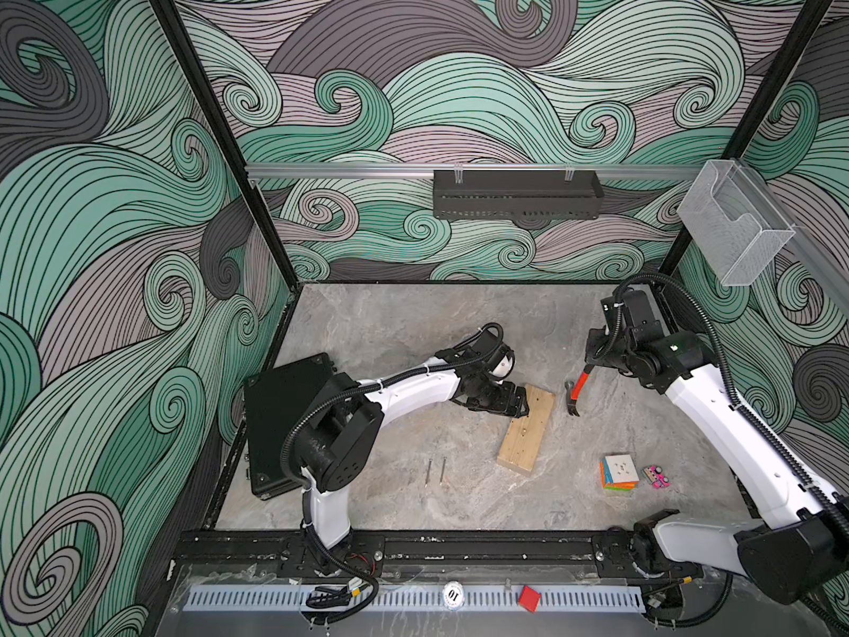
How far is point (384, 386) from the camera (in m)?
0.542
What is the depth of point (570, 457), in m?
0.878
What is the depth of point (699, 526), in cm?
56.4
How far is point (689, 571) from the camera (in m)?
0.730
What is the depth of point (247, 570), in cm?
72.9
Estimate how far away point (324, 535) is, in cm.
60.3
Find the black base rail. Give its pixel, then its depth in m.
(596, 552), 0.749 m
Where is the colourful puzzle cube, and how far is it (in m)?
(617, 473), 0.803 m
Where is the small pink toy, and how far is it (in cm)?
(653, 473), 83.0 cm
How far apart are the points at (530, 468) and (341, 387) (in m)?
0.505
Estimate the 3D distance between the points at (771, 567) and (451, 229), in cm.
96.2
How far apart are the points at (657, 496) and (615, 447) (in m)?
0.122
